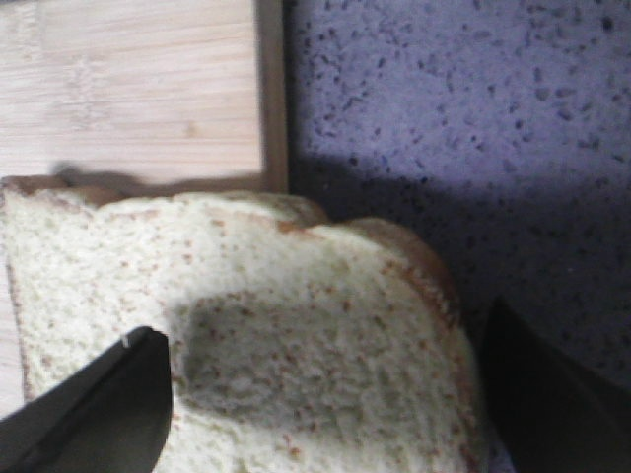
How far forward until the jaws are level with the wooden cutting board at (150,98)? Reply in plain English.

The forward offset of the wooden cutting board at (150,98) from the gripper's fingertips along the tool axis is 53 millimeters.

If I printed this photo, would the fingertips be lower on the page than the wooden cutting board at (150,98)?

Yes.

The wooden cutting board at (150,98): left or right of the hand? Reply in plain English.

In the photo, the wooden cutting board at (150,98) is found to the left of the gripper.

